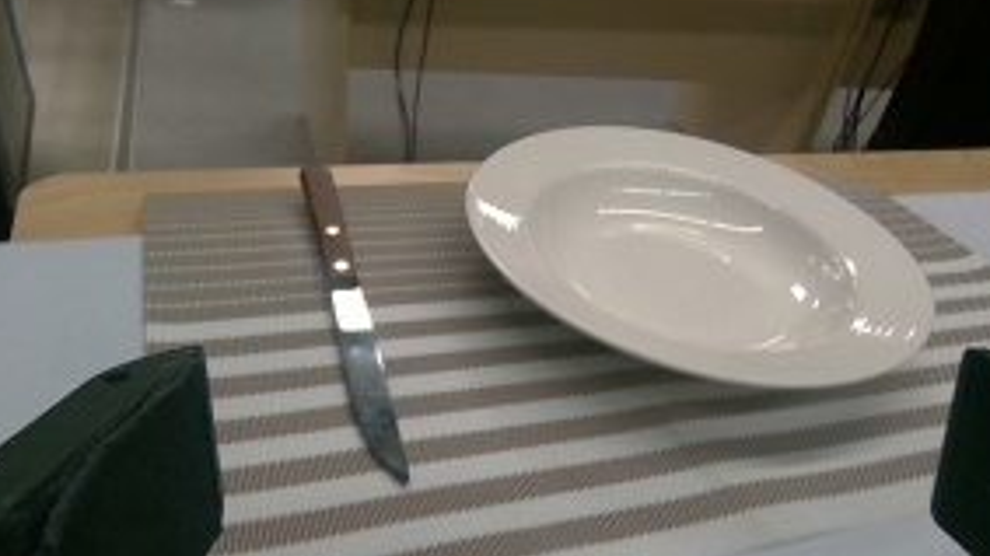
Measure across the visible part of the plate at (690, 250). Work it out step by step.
Actual span ≈ 20.6 cm
Edges: (473, 182), (924, 332)
Apparent span = sqrt((924 - 473)^2 + (332 - 182)^2) = 475 px
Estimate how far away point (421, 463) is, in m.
0.26
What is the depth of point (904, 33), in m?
1.76
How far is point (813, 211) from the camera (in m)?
0.40
